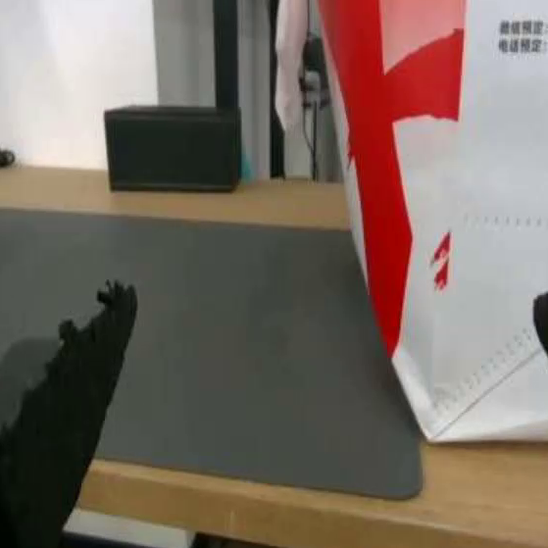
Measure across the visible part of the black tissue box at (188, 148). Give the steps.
Physical size ≈ 20.9 cm
Opposite edges: (107, 148), (240, 148)
Apparent size = 240 - 107 = 133 px
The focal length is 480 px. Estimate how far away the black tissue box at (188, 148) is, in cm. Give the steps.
Distance = focal length * physical size / apparent size = 480 * 20.9 / 133 = 75.4 cm
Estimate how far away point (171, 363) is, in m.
0.320
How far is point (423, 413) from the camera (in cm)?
24.8
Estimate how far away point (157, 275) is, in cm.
45.0
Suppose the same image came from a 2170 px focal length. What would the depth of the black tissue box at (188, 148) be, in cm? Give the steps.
Distance = focal length * physical size / apparent size = 2170 * 20.9 / 133 = 341.0 cm
